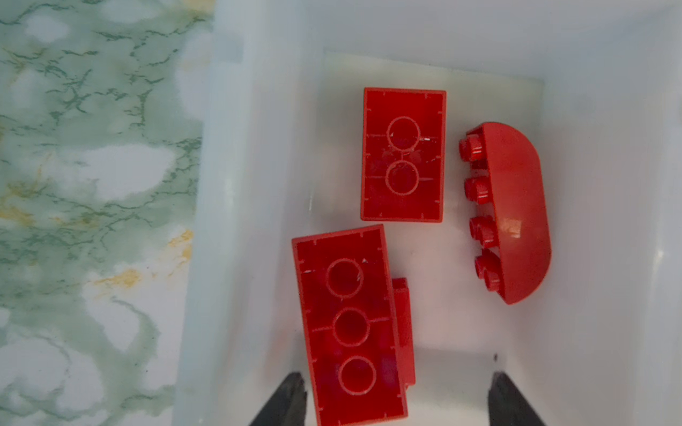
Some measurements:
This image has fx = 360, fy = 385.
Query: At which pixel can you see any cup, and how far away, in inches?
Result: cup not visible
Query: How far from the camera would you say the spot at pixel (394,271) is? Use inches.
Result: 6.4 inches
Query: In this picture, how far from the camera is the glossy red rectangular brick @ (352,327)? Use inches.
Result: 5.1 inches
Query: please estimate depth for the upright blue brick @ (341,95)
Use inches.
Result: not in the image
